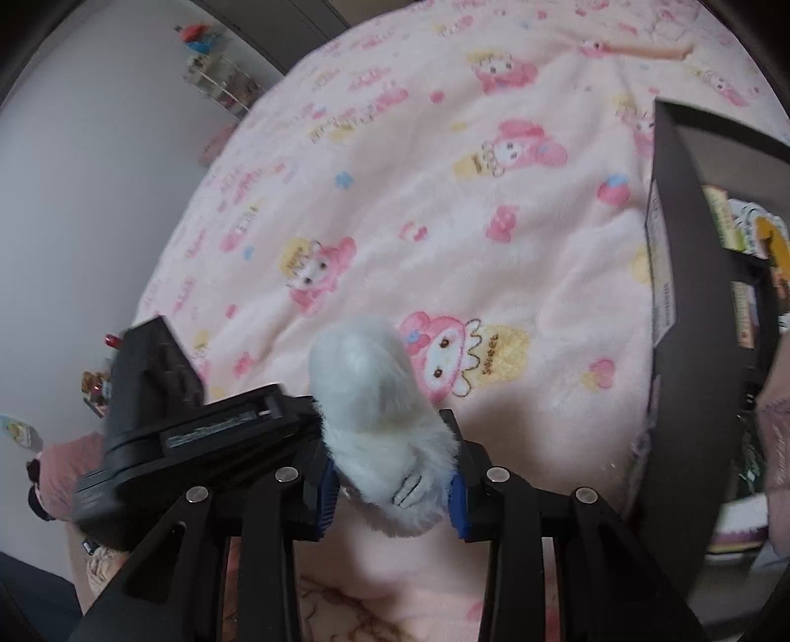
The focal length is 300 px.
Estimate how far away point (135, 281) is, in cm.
140.0
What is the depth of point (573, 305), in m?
0.165
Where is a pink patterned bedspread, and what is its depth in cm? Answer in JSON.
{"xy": [448, 170], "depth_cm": 24.5}
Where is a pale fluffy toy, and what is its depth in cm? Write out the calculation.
Location: (393, 449)
Opposite edges: (331, 454), (428, 401)
Span in pixels = √((428 - 331)² + (454 - 401)²) = 111 px
Real span ≈ 3.5 cm
Distance = focal length · real span / span in pixels = 300 · 3.5 / 111 = 9.5 cm
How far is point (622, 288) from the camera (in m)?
0.151
